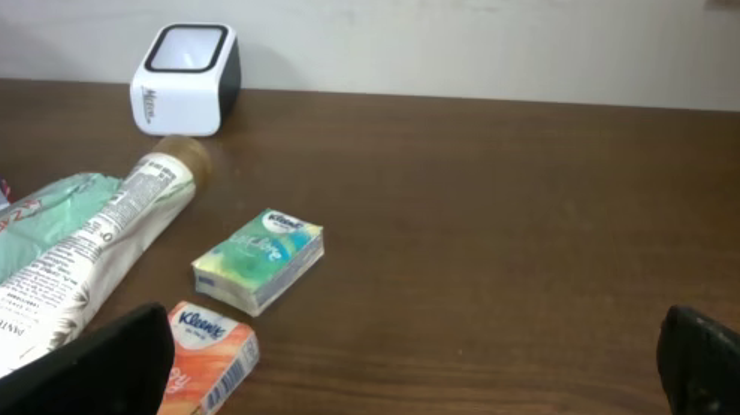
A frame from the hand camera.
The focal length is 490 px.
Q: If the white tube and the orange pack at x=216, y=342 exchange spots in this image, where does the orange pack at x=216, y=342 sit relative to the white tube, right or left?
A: left
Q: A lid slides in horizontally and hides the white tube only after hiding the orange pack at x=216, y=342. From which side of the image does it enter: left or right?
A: right
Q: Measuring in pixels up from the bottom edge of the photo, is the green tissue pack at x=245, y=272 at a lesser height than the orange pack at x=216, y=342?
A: no
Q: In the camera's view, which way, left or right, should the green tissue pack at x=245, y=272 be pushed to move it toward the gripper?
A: right
